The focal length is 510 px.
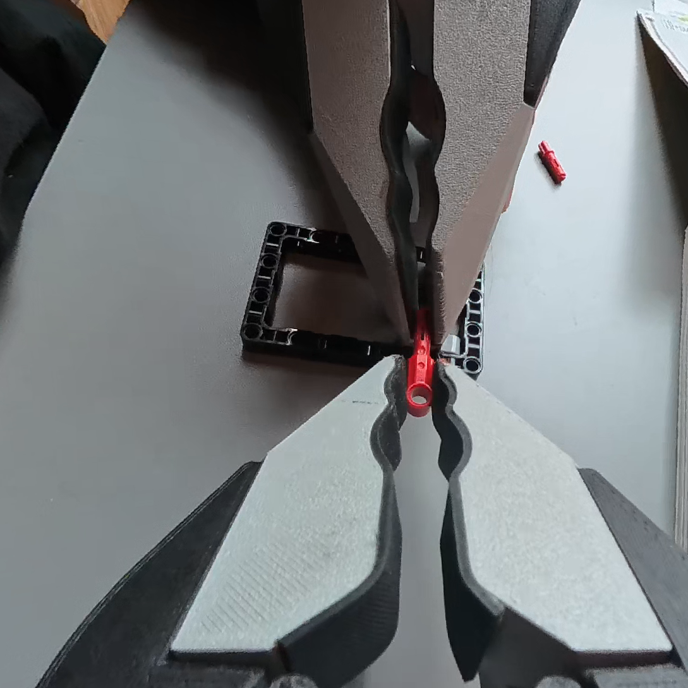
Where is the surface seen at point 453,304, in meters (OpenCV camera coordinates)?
(0.032, -0.010, 0.143)

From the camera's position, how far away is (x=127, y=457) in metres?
0.17

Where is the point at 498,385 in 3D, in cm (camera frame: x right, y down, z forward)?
(6.1, 1.7, 18.9)

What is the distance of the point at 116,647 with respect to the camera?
0.07 meters

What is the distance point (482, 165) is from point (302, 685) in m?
0.12

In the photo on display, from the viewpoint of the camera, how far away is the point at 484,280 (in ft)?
0.71

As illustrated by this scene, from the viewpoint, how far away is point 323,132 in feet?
0.51

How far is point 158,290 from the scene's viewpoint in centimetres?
20.7

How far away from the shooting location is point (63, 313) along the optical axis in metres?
0.20

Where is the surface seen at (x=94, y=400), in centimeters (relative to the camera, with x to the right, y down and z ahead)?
(-8.0, 2.1, 18.2)

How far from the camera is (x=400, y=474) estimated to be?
170 mm

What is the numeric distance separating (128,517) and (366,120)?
13.5cm

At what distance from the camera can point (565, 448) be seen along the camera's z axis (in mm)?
175

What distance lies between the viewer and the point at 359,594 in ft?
0.22
